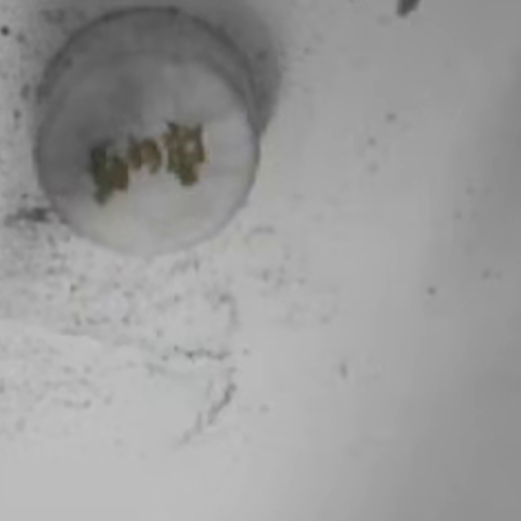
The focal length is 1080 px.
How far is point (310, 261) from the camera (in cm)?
15.7
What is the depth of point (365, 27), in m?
0.135
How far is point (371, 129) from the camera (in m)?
0.144
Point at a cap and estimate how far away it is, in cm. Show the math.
Pixel: (146, 126)
Endpoints: (149, 7), (149, 254)
Size in the image = 254 − 7 = 247 px
Real size ≈ 3.1 cm
Distance = focal length × real size ÷ size in the image = 1080 × 3.1 ÷ 247 = 13.6 cm
